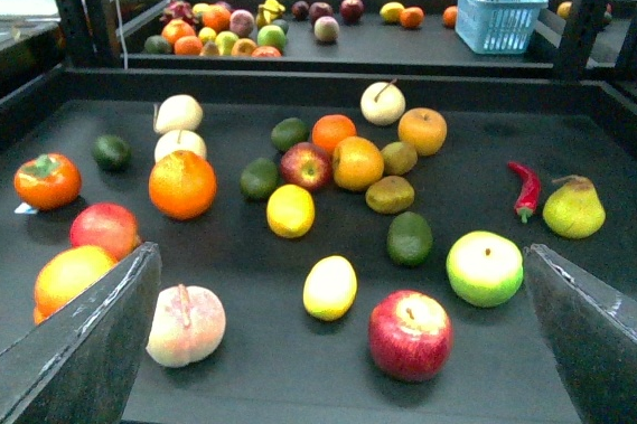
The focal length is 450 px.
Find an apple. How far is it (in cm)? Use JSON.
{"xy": [410, 336], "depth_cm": 41.9}
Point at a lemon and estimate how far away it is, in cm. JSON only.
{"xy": [330, 289], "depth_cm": 50.5}
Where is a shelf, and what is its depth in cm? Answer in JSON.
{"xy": [471, 190], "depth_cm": 73.4}
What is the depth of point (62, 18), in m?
1.07
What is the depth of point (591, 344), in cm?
7.8
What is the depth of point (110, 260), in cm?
49.9
